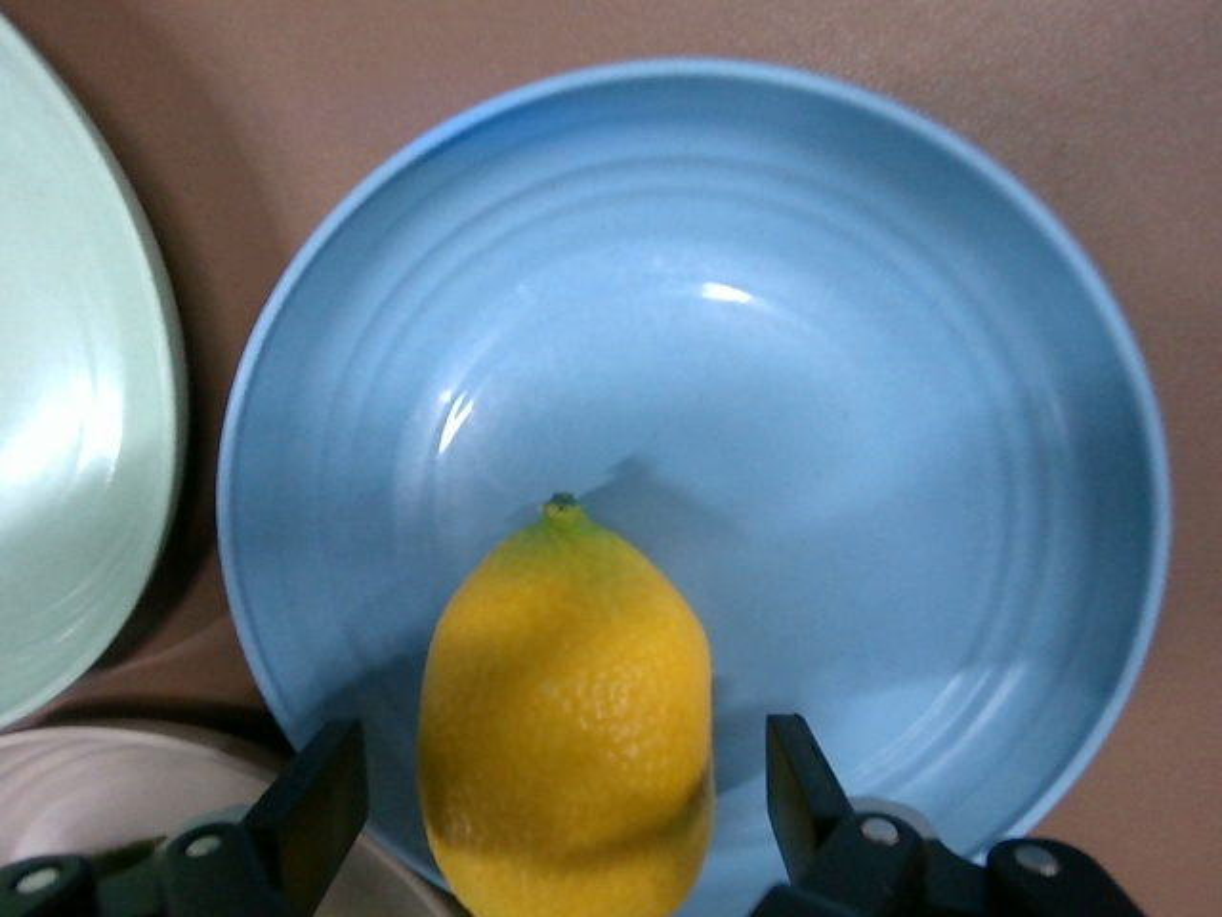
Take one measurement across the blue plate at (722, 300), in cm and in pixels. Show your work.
Real size ≈ 19.0 cm
Edges: (228, 417), (1165, 553)
Size in pixels = sqrt((1165 - 228)^2 + (553 - 417)^2) = 947 px
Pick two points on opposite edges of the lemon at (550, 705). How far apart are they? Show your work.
Real size ≈ 5.2 cm
Edges: (421, 705), (711, 705)
Size in pixels = 711 - 421 = 290 px
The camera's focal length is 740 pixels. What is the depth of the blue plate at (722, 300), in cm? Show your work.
Distance = focal length * real size / size in pixels = 740 * 19.0 / 947 = 14.8 cm
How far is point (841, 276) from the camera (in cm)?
14.8
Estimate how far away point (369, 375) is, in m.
0.161
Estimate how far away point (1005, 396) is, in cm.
14.7
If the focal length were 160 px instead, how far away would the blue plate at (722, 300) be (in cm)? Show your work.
Distance = focal length * real size / size in pixels = 160 * 19.0 / 947 = 3.2 cm
